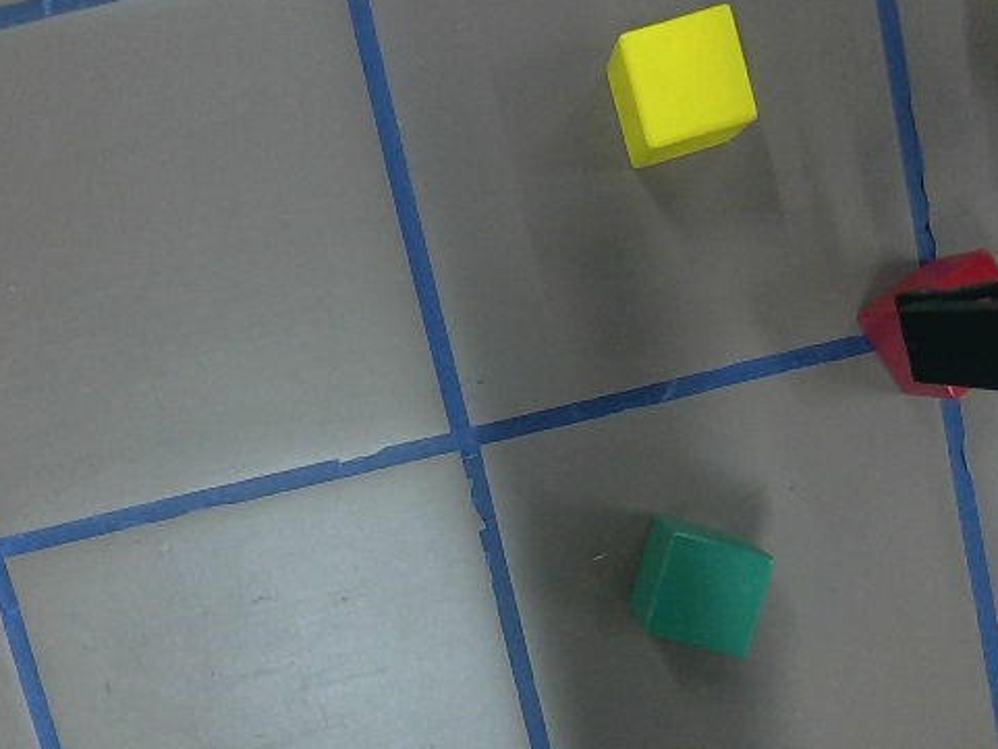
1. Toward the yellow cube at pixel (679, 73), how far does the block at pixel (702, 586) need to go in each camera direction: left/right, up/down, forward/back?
1.5 cm left, 22.2 cm up, 2.8 cm back.
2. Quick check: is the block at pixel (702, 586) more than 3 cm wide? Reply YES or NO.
YES.
